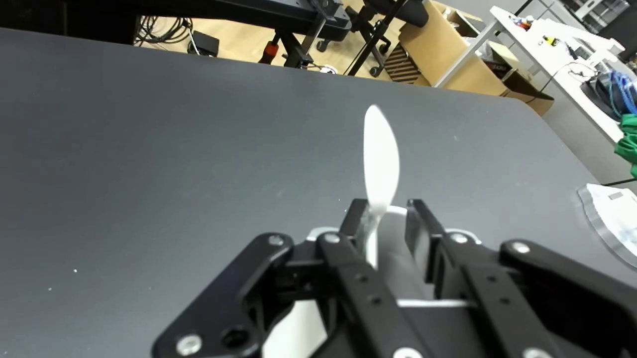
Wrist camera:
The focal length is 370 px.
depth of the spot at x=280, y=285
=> The depth is 0.101 metres.
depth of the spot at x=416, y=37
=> The depth is 2.198 metres.
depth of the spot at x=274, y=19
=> The depth is 0.501 metres.
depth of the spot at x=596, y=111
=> The depth is 1.428 metres.
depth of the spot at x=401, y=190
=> The depth is 0.419 metres.
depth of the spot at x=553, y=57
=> The depth is 1.555 metres.
